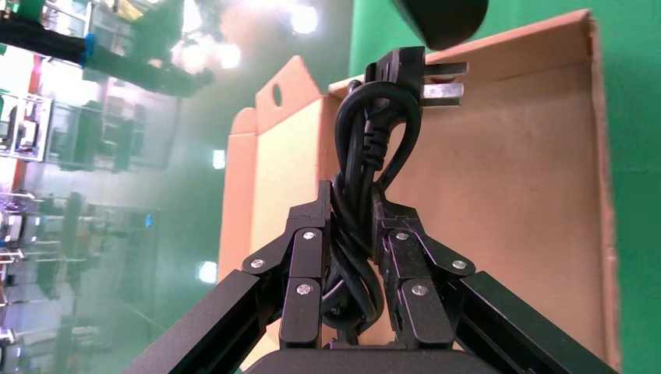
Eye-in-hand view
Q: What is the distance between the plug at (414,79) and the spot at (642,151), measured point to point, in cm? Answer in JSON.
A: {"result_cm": 15.6}
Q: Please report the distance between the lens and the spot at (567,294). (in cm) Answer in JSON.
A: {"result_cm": 20.8}
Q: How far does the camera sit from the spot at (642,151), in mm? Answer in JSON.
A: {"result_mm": 193}
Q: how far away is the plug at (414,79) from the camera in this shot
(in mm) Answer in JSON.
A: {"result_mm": 140}
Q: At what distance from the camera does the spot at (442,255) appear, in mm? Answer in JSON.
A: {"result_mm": 115}
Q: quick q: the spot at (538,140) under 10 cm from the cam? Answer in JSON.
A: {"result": false}
